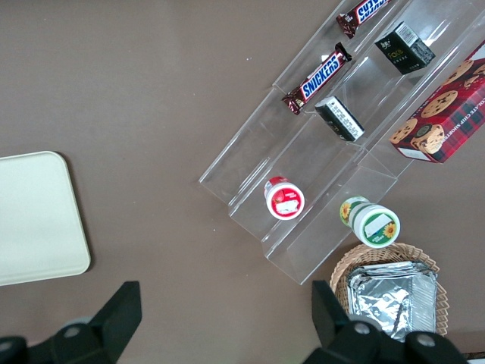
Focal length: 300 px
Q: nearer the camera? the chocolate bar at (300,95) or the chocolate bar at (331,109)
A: The chocolate bar at (331,109)
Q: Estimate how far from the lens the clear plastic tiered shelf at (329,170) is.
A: 60.6 cm
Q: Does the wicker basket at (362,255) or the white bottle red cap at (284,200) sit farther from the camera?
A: The wicker basket
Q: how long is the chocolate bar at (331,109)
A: 7.7 cm
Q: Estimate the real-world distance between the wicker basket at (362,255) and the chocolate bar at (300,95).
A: 36.1 cm
